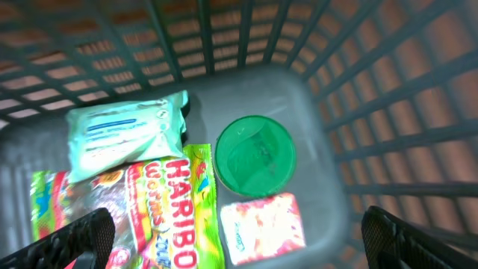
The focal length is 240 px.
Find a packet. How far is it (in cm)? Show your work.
Position in the image: (125, 131)
Opposite edges: (70, 146), (185, 127)
Size in the image = √((185 - 70)² + (146 - 127)²) = 117 px
True size ≈ 11.4 cm
Depth = focal length × true size / size in the image = 240 × 11.4 / 117 = 23.4 cm
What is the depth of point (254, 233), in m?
0.235
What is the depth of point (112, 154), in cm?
22.7
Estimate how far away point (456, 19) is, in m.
0.128
